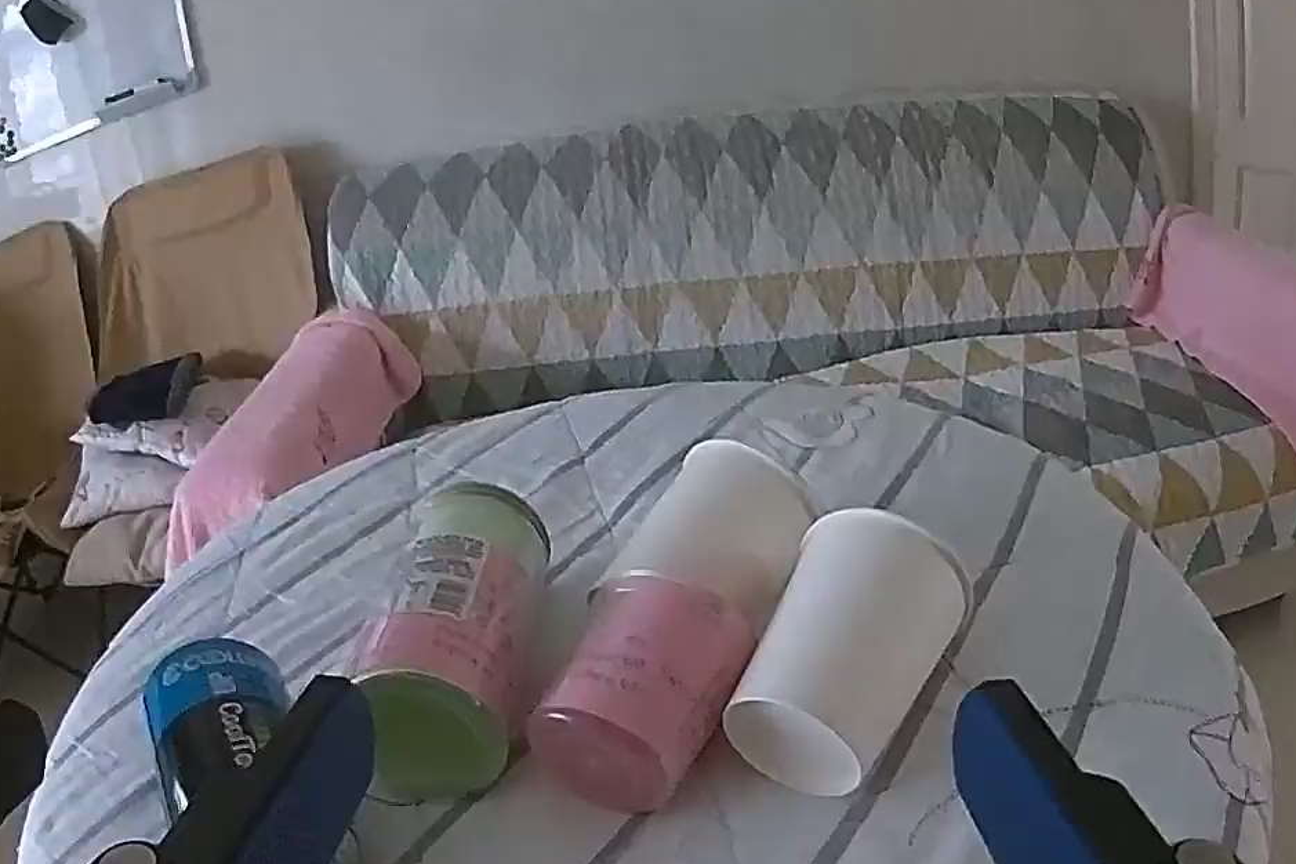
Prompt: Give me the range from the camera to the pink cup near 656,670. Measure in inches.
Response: 10.9in

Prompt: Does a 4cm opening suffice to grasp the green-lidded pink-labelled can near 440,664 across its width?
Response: No

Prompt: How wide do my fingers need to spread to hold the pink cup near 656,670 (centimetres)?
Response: 5.4cm

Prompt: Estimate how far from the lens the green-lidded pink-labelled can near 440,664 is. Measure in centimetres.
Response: 27.8cm

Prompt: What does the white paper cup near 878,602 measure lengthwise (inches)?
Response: 4.0in

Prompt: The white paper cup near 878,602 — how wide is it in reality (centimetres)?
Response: 5.7cm

